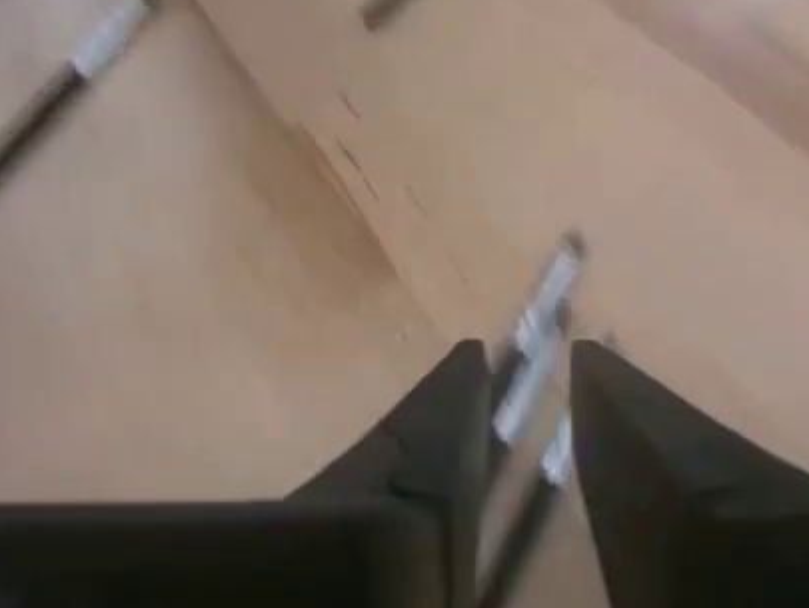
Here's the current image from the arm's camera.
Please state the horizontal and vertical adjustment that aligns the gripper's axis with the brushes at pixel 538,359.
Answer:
Shift 0.7cm to the right and 2.5cm down.
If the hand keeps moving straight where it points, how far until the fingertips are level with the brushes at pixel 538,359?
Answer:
The brushes at pixel 538,359: 4.7cm.
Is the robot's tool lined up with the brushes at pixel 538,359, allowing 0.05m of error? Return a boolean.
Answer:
true
